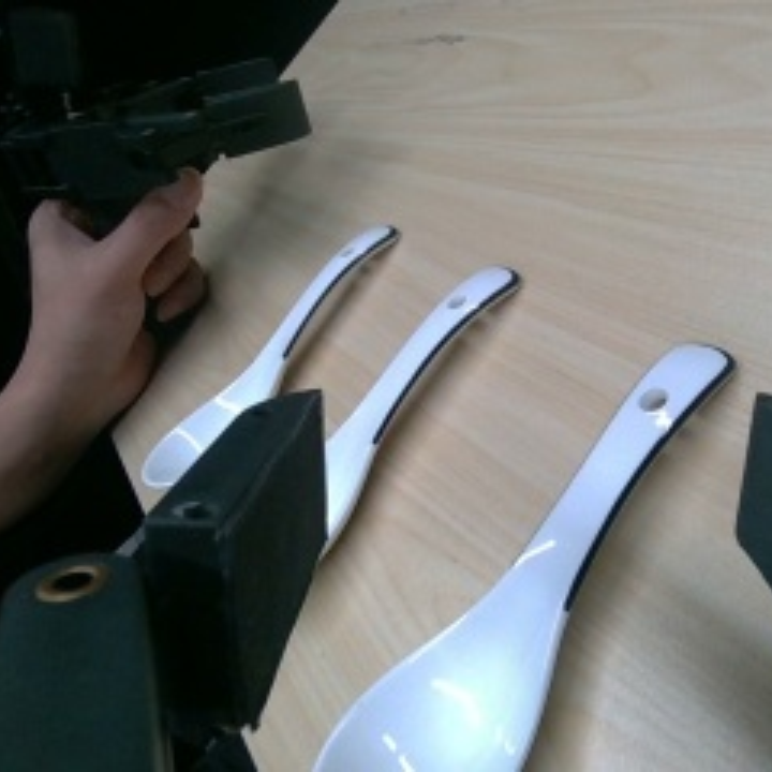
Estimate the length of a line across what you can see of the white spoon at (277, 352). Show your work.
Real size ≈ 13.0 cm
Opposite edges: (152, 485), (393, 231)
Size in the image = √((393 − 152)² + (485 − 231)²) = 350 px
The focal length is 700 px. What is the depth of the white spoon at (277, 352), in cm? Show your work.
Depth = focal length × real size ÷ size in the image = 700 × 13.0 ÷ 350 = 26.0 cm
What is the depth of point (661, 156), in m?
0.21
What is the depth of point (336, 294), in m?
0.29
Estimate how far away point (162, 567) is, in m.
0.07
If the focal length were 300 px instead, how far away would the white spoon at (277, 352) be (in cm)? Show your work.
Depth = focal length × real size ÷ size in the image = 300 × 13.0 ÷ 350 = 11.1 cm
